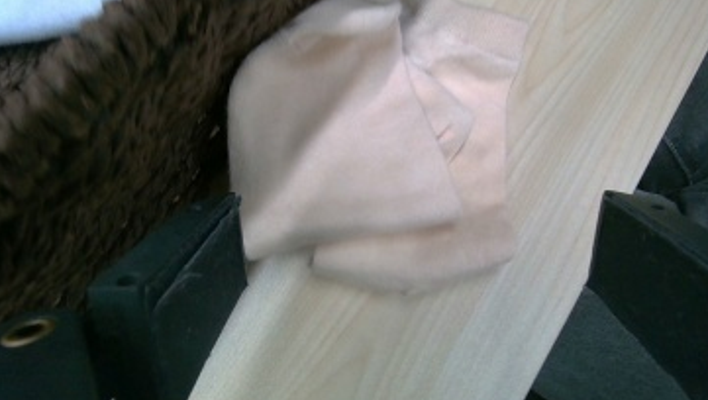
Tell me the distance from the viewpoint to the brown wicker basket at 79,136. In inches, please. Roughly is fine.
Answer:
3
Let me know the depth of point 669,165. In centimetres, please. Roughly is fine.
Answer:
34
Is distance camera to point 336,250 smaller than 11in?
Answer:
Yes
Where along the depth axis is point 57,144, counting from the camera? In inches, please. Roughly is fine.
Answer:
3
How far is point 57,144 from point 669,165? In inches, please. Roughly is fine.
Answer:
16
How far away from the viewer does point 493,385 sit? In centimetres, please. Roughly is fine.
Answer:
19
